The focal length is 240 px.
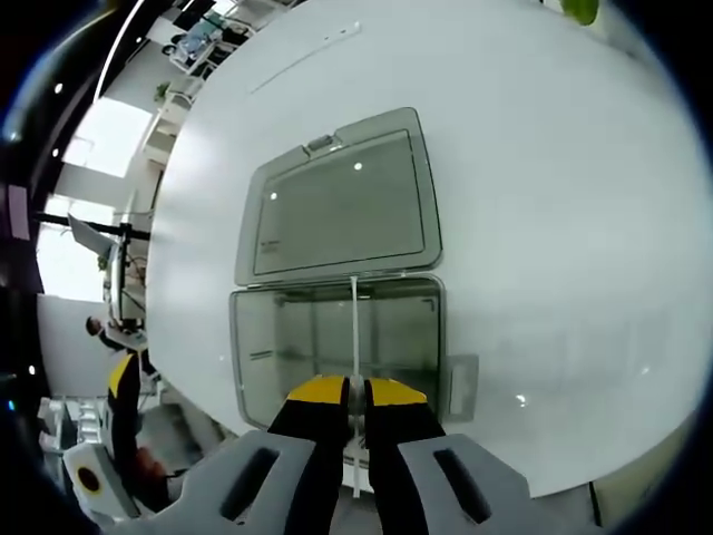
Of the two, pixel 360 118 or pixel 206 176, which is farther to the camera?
pixel 206 176

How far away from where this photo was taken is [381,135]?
0.144m

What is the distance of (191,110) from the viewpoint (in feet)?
1.906

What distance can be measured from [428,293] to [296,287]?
0.288 ft

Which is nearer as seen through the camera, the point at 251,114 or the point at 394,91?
the point at 394,91

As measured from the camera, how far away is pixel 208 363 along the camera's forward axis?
269 mm

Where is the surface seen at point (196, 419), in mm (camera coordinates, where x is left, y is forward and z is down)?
(1049, 1044, 959)

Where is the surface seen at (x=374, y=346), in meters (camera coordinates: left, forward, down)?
(-0.012, 0.160, 0.052)

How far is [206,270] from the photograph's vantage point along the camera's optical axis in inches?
11.18

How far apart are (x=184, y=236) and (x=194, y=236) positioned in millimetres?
57

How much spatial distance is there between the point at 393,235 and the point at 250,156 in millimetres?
251

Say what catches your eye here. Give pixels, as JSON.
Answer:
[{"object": "divider", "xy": [354, 330]}]

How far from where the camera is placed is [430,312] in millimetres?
145

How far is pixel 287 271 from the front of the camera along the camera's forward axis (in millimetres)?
165

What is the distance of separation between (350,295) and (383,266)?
0.054 meters

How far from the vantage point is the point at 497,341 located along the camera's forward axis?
12.3 cm

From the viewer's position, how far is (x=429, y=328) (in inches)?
5.67
